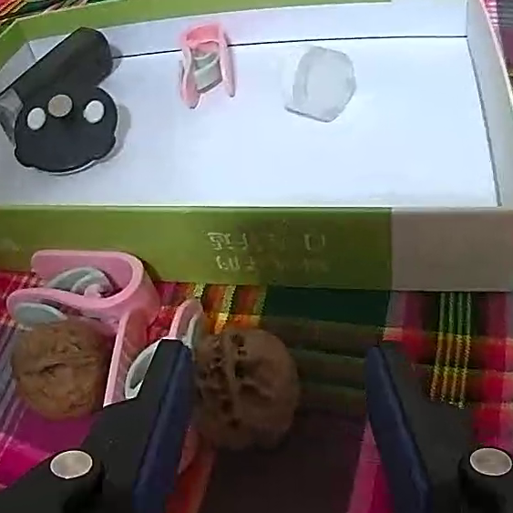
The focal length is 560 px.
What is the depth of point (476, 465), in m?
0.08
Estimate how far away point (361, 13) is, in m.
0.25
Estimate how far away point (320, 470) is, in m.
0.13
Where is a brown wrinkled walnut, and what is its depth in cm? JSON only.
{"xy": [244, 367], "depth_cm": 12.3}
